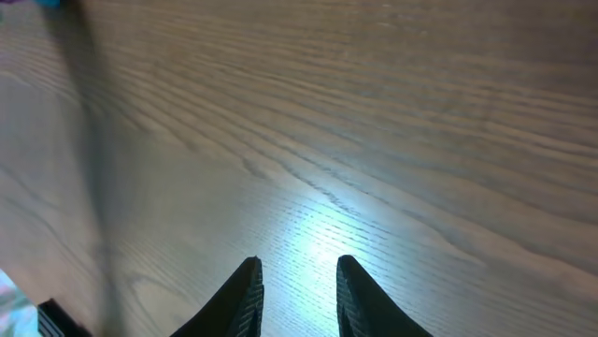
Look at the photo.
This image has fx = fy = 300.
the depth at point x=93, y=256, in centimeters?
Roughly 46.3 centimeters from the viewpoint.
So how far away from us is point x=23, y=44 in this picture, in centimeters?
That's 49.1 centimeters.
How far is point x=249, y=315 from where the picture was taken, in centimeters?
Estimated at 7.6 centimeters.
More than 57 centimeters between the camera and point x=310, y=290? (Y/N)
N
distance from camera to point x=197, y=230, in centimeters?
Estimated at 33.3 centimeters.
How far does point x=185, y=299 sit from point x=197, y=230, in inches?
It comes to 3.7 inches.
